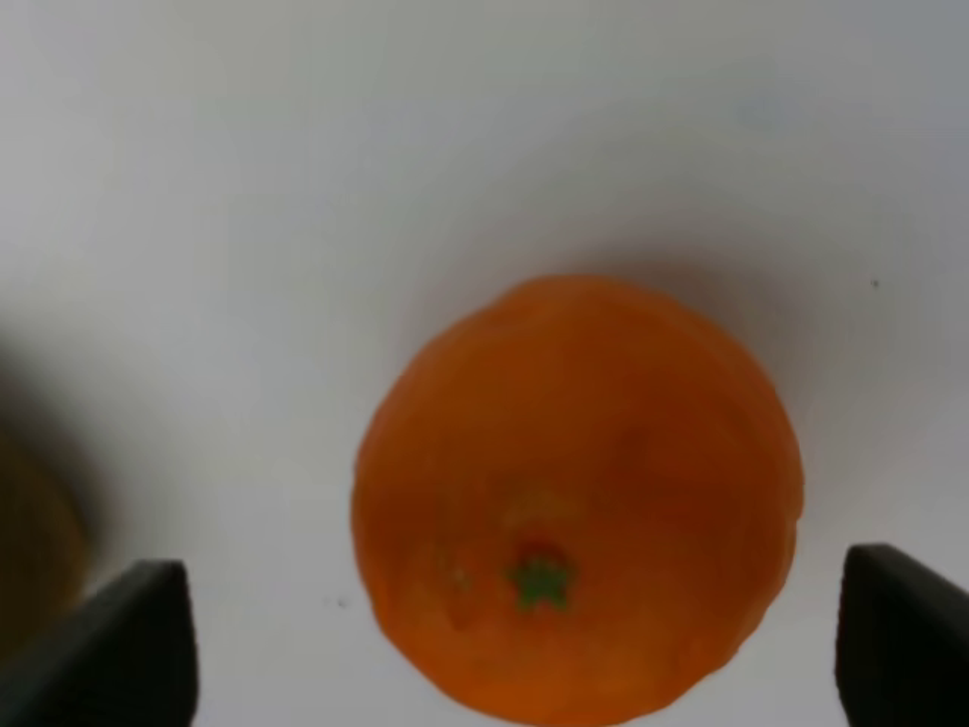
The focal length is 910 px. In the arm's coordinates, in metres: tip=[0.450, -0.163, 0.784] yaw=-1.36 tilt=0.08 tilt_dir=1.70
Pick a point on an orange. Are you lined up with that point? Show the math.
Orange: at (579, 492)
Going straight down, the gripper lands at: (519, 562)
Gap right in the picture ≈ 0.008 m
Gap up in the picture ≈ 0.008 m
Picture right, in the arm's axes = (cos(yaw), sin(yaw)) = (cos(-1.36), sin(-1.36)) = (0.209, -0.978)
Picture up, in the arm's axes = (-sin(yaw), cos(yaw)) = (0.978, 0.209)
Move = gap right * picture right + gap up * picture up = 0.008 * (0.209, -0.978) + 0.008 * (0.978, 0.209) = (0.009, -0.006) m
Target = tip + move = (0.450, -0.163) + (0.009, -0.006) = (0.459, -0.169) m
Length of the move = sqrt(0.009^2 + (-0.006)^2) = 0.011 m
Lined up (within 0.02 m)? 0.011 < 0.02, so yes
